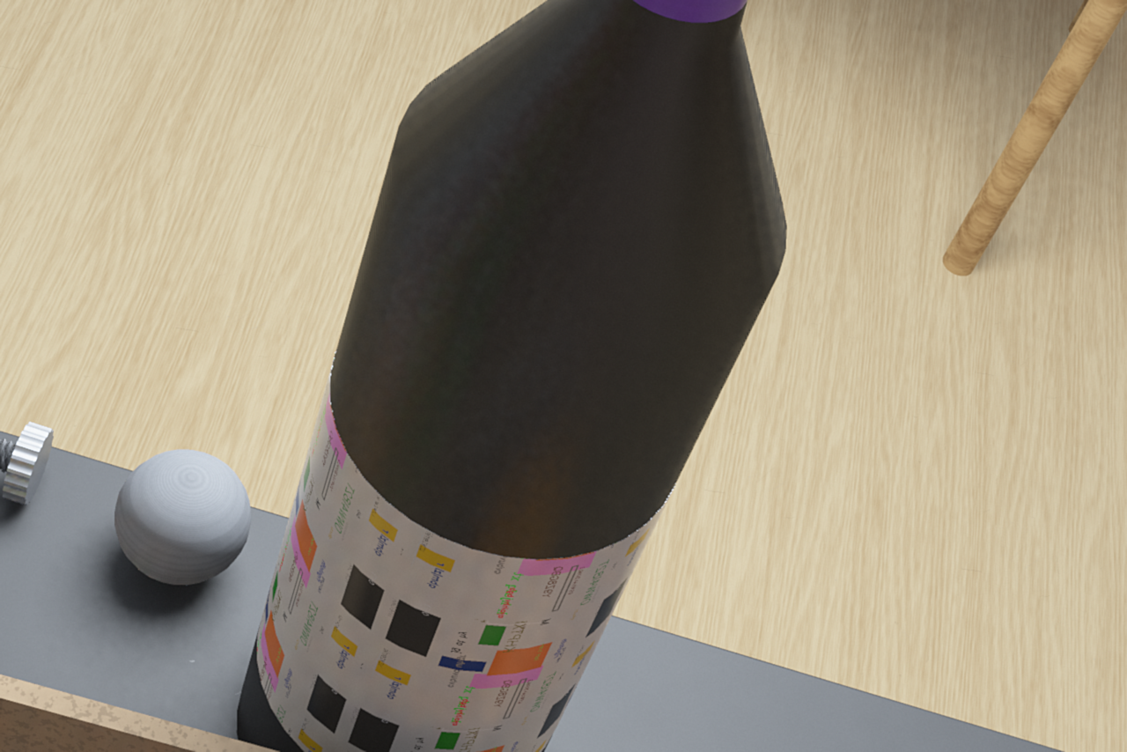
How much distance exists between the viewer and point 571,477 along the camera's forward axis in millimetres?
492

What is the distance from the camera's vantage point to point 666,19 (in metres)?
0.429

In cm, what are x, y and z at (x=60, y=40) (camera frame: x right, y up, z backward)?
(-40.4, 26.9, -180.1)

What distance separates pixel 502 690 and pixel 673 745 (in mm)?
132

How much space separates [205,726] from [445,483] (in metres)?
0.179

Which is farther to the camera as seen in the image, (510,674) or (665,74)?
(510,674)

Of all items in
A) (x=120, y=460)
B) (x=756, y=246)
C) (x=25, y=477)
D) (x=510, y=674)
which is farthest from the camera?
(x=120, y=460)

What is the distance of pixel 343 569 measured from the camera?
54.3 centimetres

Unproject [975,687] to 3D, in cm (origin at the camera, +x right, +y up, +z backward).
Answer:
(29.8, -22.5, -162.4)

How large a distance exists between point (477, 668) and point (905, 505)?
1201 millimetres

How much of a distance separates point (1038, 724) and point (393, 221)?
1238 mm

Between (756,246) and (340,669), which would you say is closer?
(756,246)

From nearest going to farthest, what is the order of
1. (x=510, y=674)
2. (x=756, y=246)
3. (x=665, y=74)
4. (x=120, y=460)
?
(x=665, y=74) → (x=756, y=246) → (x=510, y=674) → (x=120, y=460)

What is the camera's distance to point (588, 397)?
47.0cm

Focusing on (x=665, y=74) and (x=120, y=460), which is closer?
(x=665, y=74)

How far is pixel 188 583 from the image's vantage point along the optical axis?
0.657 m

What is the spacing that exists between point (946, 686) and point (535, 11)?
122.8 centimetres

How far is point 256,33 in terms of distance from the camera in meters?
1.864

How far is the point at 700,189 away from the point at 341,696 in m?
0.191

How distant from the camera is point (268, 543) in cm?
68.8

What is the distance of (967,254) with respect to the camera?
6.156 ft

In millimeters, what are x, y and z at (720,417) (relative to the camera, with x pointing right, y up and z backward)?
(121, -32, -1726)

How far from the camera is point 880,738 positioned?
27.59 inches
